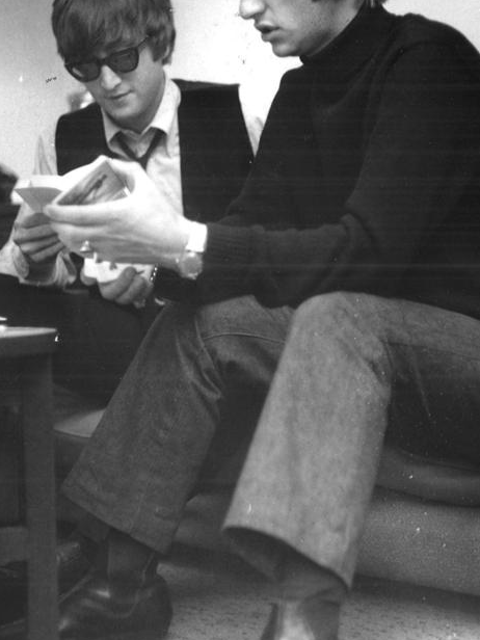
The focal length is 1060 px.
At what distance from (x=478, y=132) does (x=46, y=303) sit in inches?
30.4

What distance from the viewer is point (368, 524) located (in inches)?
56.0

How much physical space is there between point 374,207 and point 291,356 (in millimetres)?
202

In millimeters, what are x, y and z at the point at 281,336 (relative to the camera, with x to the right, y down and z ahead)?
(46, 18, 1188)

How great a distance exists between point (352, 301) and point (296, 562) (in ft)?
0.86

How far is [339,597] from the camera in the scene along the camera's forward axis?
985 mm

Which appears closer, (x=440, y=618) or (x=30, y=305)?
(x=440, y=618)

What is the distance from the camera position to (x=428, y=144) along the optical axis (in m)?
1.14

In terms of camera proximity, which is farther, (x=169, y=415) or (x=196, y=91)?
(x=196, y=91)

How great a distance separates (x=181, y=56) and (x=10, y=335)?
1.80 m

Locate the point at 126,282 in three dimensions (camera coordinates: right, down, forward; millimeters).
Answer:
(-168, -56, 1559)

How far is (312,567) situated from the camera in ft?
3.20

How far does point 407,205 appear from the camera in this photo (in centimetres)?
111

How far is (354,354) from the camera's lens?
40.2 inches

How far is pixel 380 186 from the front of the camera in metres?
1.11

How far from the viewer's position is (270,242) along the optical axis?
1103 mm

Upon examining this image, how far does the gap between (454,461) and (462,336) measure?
241mm

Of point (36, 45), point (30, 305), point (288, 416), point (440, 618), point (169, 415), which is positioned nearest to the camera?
point (288, 416)

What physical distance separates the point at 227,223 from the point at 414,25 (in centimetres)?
35

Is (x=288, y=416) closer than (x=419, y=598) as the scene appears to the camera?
Yes

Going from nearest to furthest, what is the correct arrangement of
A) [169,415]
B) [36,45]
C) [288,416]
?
[288,416], [169,415], [36,45]

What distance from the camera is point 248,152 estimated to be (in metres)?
1.75

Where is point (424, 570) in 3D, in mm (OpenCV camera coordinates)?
(239, 325, 1379)
